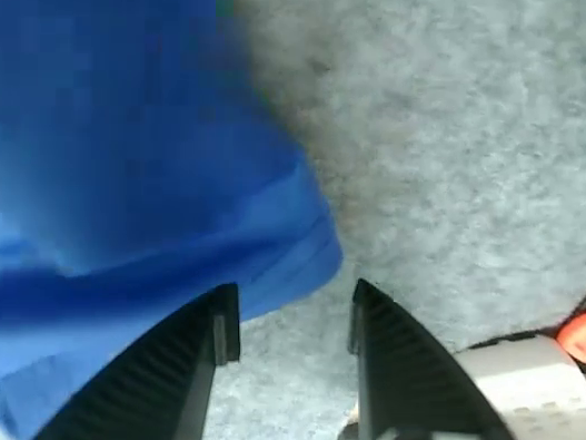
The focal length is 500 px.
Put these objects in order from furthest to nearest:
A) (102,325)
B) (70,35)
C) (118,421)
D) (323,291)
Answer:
(323,291), (102,325), (70,35), (118,421)

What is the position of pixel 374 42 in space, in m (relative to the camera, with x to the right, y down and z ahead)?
(0.021, -0.046, 0.132)

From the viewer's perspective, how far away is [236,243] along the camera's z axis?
144 millimetres

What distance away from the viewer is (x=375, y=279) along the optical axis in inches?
6.79

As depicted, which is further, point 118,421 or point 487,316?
point 487,316

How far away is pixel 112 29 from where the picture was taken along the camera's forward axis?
0.12 meters

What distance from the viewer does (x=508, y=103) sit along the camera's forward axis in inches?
5.80

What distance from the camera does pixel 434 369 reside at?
0.10 metres

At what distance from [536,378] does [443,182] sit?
86 millimetres

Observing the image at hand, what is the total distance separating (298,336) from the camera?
0.18 metres

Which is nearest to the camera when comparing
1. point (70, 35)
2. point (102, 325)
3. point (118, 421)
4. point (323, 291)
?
point (118, 421)

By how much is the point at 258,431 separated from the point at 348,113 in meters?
0.14

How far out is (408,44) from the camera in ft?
0.44

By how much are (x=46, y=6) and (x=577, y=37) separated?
13.8 centimetres

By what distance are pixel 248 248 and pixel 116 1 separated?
0.07m

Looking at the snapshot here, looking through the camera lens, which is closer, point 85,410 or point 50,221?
point 85,410

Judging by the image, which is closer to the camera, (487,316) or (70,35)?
(70,35)

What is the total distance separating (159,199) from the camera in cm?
13.6

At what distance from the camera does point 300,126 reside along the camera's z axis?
0.462 feet

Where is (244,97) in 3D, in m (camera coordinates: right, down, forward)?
(-0.013, -0.033, 0.134)

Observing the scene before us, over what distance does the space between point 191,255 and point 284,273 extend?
2.8 cm

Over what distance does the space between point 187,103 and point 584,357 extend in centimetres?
17.7

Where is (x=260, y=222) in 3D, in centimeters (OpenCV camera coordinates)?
(-0.9, 0.1, 14.2)
